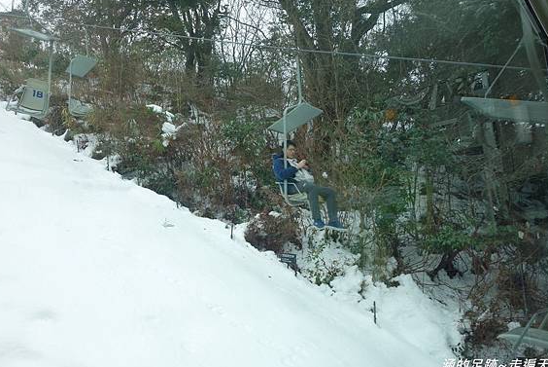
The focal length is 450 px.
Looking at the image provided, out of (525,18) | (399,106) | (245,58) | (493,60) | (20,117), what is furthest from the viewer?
(20,117)

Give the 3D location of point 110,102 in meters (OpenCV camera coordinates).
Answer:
(-3.53, -1.74, 9.78)

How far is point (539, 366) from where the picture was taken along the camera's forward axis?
15.5 feet

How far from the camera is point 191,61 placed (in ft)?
34.3

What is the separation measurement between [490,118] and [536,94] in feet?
5.04

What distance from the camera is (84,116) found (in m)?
9.68

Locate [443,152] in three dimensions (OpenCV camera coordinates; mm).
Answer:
(2521, -462, 6709)

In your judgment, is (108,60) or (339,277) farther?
(108,60)

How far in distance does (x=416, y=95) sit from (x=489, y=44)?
3.05 meters

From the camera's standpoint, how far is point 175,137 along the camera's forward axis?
8642 millimetres

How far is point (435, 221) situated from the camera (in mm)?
6781

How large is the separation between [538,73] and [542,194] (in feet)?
5.06

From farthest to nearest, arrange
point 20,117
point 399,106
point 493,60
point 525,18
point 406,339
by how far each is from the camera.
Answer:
point 20,117 → point 399,106 → point 406,339 → point 493,60 → point 525,18

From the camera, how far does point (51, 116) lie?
1135 centimetres

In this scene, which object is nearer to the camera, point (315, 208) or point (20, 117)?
point (315, 208)

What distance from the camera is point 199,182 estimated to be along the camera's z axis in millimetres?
8340

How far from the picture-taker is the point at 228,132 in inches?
326

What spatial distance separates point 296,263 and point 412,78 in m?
3.49

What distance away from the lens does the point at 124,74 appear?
10.2 metres

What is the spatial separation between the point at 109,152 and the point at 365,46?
18.5 feet

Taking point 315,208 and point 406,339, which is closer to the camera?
point 315,208

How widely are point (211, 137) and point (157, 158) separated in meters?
1.23

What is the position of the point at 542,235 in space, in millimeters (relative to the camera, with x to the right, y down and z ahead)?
(2739, 525, 4598)
